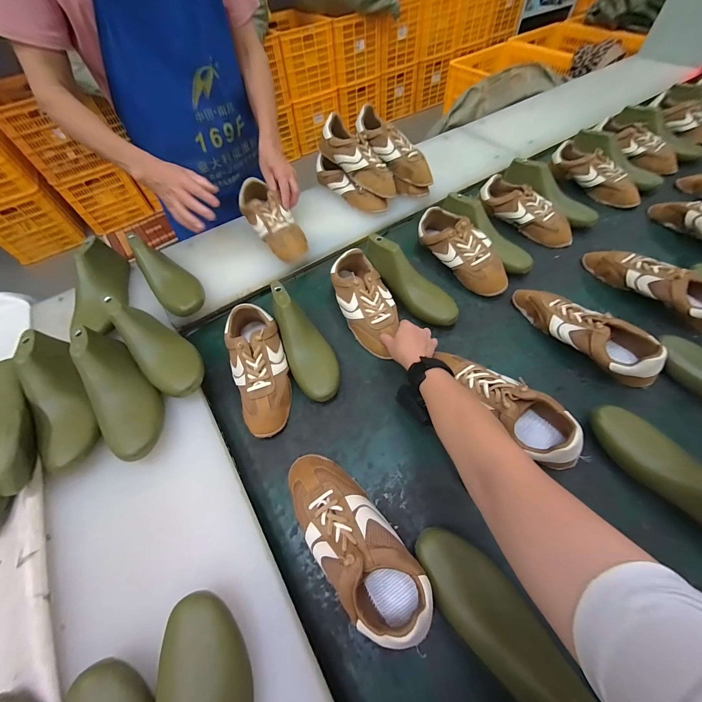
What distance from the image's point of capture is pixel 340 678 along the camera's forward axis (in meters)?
0.346

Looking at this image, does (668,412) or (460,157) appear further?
(460,157)

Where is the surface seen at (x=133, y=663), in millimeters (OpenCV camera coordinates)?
(-239, 344, 325)

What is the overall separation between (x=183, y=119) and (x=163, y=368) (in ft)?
1.871

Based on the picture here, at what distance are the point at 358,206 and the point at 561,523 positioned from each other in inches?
28.08

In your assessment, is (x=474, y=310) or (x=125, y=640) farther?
(x=474, y=310)

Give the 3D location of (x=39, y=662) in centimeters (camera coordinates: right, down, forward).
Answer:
(-34.1, 34.1, 32.4)

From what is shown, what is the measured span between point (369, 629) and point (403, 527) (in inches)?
4.75

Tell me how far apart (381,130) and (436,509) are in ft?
2.647

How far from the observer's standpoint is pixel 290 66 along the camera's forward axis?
2120mm

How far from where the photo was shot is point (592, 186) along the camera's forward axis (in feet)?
2.468

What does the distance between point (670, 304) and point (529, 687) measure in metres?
0.651

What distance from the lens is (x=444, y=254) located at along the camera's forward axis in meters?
0.648

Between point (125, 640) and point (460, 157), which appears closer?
point (125, 640)

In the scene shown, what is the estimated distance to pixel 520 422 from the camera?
48.4 centimetres

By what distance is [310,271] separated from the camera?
70.1 centimetres

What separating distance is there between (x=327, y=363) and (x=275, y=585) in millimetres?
318

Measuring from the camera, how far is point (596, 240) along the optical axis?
0.722m

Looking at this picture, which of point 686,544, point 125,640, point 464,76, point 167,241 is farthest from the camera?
point 464,76

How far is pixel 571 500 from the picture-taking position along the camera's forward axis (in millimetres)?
230

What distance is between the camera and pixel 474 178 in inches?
31.58

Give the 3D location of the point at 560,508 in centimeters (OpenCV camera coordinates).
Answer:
(15.9, 12.0, 22.4)

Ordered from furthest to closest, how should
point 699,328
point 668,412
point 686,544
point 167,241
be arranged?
point 167,241, point 699,328, point 668,412, point 686,544
